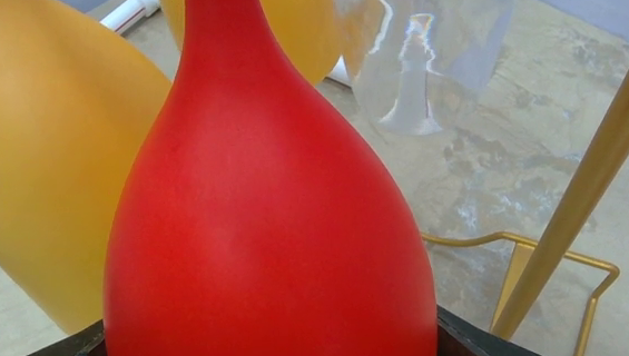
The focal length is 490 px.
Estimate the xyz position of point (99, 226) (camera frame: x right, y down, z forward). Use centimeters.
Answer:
(-5.9, 1.3, 12.9)

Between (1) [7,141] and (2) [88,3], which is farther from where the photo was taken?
(2) [88,3]

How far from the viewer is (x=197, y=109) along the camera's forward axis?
73 mm

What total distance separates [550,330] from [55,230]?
0.312 metres

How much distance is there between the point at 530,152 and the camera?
1.334 ft

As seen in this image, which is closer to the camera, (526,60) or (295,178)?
(295,178)

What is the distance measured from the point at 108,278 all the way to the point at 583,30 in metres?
0.517

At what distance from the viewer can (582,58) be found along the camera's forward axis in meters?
0.458

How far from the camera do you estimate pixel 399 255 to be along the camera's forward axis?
8.1 cm

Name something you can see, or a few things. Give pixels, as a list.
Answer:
- red plastic wine glass [271, 260]

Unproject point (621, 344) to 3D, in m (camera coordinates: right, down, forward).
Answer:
(0.196, 0.107, 0.312)

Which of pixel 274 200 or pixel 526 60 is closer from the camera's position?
pixel 274 200

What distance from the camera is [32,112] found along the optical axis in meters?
0.116

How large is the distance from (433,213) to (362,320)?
0.323 meters

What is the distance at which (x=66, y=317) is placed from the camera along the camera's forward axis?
152 mm

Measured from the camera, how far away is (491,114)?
1.428 ft

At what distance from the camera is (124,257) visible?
0.078 metres

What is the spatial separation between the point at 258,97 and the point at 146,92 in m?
0.081
